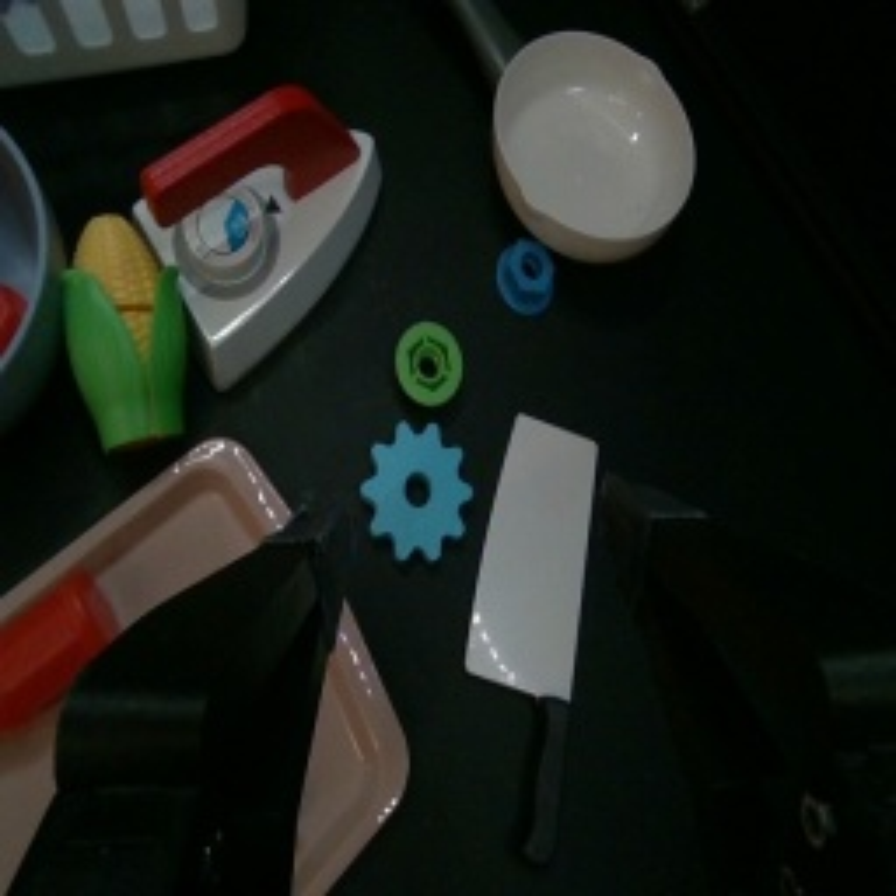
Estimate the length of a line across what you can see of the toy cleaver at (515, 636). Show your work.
Actual span ≈ 5.1 cm
Endpoints: (471, 632), (576, 643)
Span in the image = √((576 - 471)² + (643 - 632)²) = 106 px
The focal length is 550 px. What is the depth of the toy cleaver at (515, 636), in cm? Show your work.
Depth = focal length · actual span / span in the image = 550 · 5.1 / 106 = 26.5 cm
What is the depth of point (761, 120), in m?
0.363
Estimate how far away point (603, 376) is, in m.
0.304
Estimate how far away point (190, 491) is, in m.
0.244
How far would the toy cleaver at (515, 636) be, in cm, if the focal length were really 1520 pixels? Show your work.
Depth = focal length · actual span / span in the image = 1520 · 5.1 / 106 = 73.1 cm
